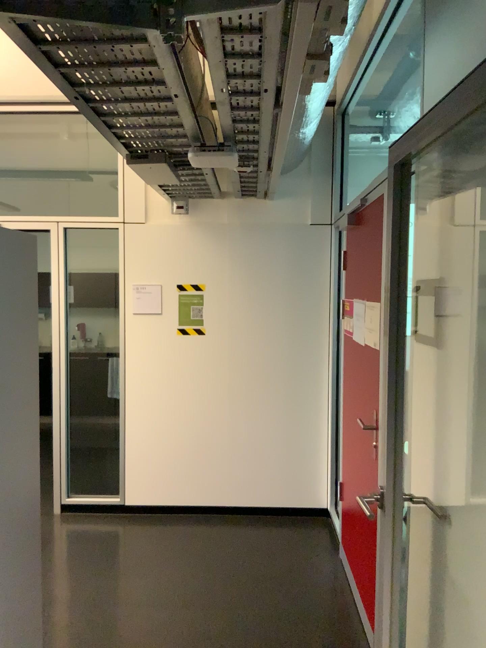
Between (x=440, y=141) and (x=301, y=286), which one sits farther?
(x=301, y=286)

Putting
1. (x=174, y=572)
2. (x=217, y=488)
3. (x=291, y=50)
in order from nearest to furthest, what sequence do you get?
(x=291, y=50) < (x=174, y=572) < (x=217, y=488)

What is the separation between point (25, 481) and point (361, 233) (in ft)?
6.32

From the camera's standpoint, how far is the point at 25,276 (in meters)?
2.11

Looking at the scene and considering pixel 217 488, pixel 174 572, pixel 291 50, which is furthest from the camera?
pixel 217 488

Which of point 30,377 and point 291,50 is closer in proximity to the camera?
point 291,50

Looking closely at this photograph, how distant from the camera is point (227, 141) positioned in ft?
7.91

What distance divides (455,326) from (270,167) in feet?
5.81

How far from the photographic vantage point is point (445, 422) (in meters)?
1.56

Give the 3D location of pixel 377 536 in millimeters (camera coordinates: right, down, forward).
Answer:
(419, 682, 1687)

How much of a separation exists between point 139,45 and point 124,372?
2779 mm

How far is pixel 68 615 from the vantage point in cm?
275

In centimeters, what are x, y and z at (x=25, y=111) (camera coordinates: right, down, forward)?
(-156, -148, 392)

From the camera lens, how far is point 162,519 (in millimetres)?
3934

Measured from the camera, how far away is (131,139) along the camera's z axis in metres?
2.30

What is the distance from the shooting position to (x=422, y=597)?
5.78 feet

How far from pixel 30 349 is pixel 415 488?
1.50m

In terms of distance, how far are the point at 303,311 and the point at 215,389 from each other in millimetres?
858

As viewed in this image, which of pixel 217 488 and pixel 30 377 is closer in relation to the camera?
pixel 30 377

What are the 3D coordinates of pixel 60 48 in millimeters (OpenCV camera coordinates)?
(-495, -734, 1485)

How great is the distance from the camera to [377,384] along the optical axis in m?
2.49

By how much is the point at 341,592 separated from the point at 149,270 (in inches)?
94.5

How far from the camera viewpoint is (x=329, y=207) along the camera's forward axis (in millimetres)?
3871
